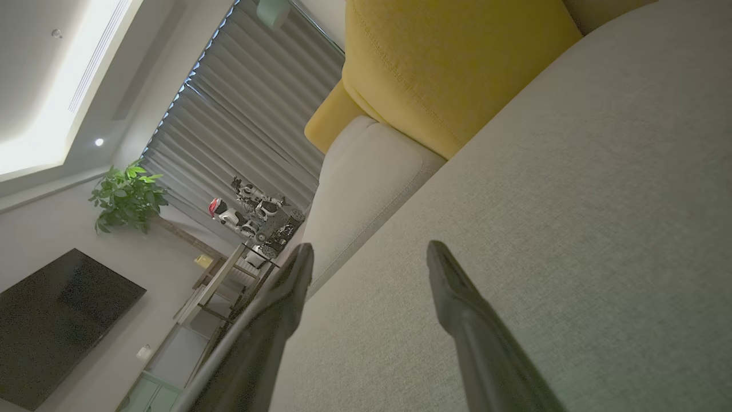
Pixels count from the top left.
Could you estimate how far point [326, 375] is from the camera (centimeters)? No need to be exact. 31
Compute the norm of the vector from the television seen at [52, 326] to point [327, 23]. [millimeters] 3284
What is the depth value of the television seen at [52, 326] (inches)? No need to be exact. 76
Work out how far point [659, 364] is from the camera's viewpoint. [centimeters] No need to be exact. 12
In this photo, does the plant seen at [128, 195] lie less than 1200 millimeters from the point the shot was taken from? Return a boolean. False
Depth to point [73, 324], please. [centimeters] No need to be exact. 203
